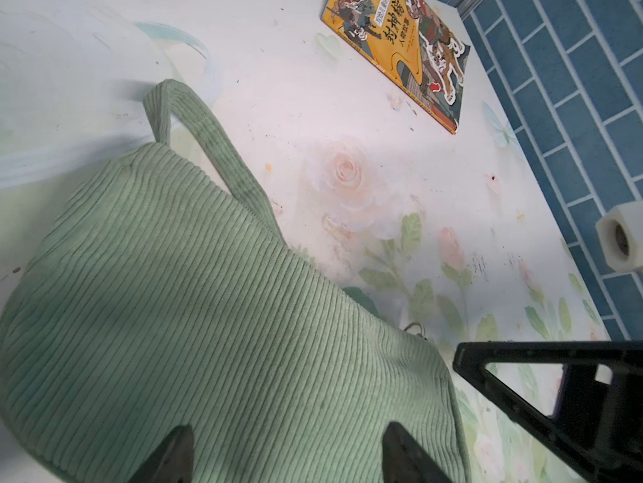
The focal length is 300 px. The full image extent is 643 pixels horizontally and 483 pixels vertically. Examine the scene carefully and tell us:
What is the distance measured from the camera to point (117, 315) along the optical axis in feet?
0.413

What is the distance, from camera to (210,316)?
0.473 feet

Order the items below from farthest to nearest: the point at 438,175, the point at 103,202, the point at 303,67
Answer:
the point at 438,175 → the point at 303,67 → the point at 103,202

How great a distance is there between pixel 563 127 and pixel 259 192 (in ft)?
1.886

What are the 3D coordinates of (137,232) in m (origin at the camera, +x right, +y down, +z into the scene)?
(-0.092, -0.004, 0.141)

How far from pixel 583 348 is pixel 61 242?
253mm

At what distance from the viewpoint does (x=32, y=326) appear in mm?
110

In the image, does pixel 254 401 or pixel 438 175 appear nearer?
pixel 254 401

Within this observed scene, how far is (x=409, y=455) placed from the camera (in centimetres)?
7.6

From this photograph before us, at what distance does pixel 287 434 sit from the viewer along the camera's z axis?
141 mm

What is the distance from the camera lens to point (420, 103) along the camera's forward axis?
1.383 ft

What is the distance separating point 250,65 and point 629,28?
0.560 metres

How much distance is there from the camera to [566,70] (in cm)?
55.3

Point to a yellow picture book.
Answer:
[397, 46]

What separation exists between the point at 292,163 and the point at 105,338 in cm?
19.1

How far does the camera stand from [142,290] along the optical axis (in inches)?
5.27

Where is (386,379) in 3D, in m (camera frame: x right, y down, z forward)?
(0.039, 0.080, 0.190)

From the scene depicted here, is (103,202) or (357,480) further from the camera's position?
(357,480)
